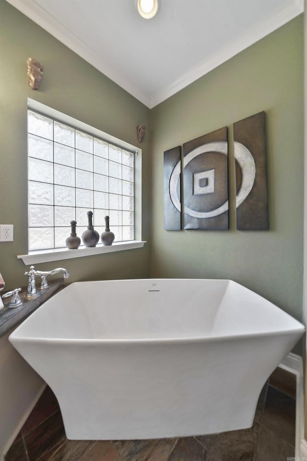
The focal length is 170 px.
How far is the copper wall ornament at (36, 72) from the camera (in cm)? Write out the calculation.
Edge pixels: (33, 59), (34, 90)
Actual span ≈ 22.7 cm
Apparent span = √((34 - 33)² + (90 - 59)²) = 31 px
Distance from the camera = focal length × actual span / apparent span = 170 × 22.7 / 31 = 124.5 cm
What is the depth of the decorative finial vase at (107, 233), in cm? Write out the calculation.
Edge pixels: (107, 215), (107, 245)
Actual span ≈ 31.6 cm
Apparent span = 245 - 215 = 30 px
Distance from the camera = focal length × actual span / apparent span = 170 × 31.6 / 30 = 179.1 cm
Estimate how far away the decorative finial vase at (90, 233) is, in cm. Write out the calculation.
Edge pixels: (87, 213), (96, 245)
Actual span ≈ 31.6 cm
Apparent span = √((96 - 87)² + (245 - 213)²) = 33 px
Distance from the camera = focal length × actual span / apparent span = 170 × 31.6 / 33 = 162.8 cm
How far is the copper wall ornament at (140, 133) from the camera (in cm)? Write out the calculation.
Edge pixels: (140, 124), (140, 143)
Actual span ≈ 22.7 cm
Apparent span = 143 - 124 = 19 px
Distance from the camera = focal length × actual span / apparent span = 170 × 22.7 / 19 = 203.1 cm
